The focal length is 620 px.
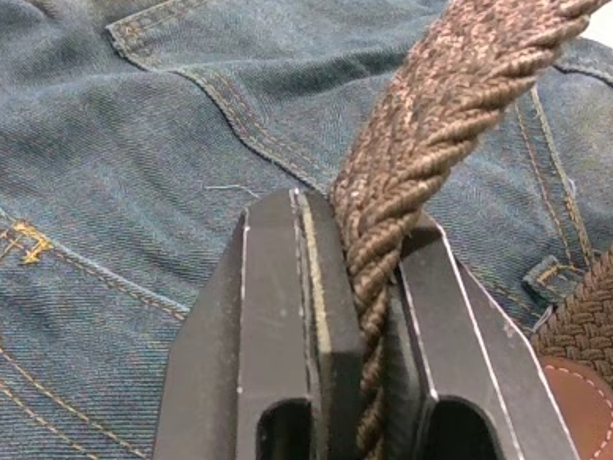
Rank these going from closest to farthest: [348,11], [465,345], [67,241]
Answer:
[465,345]
[67,241]
[348,11]

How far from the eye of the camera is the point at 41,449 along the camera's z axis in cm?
14.5

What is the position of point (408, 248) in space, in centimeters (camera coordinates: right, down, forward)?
(1.1, 0.2, 7.0)

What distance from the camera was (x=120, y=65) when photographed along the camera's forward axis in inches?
9.88

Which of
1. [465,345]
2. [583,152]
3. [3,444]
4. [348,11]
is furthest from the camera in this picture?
[348,11]

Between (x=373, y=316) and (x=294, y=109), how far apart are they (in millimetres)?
181

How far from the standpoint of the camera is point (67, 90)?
8.93 inches

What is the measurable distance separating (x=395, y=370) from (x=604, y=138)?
0.646 feet

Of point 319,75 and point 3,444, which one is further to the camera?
point 319,75

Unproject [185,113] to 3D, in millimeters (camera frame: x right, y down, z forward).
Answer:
(-45, -44, 229)

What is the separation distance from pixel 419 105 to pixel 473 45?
1.0 cm

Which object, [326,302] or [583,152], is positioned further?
[583,152]

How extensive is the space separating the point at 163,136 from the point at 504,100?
6.75 inches

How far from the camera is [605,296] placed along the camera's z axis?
147 mm

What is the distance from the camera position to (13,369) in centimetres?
15.8

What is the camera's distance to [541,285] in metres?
0.18

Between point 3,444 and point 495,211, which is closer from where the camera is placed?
point 3,444

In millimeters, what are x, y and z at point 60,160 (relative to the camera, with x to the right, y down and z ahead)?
(-85, -24, 211)

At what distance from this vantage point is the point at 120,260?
18.4 cm

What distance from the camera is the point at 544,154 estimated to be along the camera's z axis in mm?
224

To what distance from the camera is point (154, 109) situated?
22.8 cm

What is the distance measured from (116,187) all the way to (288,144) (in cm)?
6.3

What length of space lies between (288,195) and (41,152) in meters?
0.16
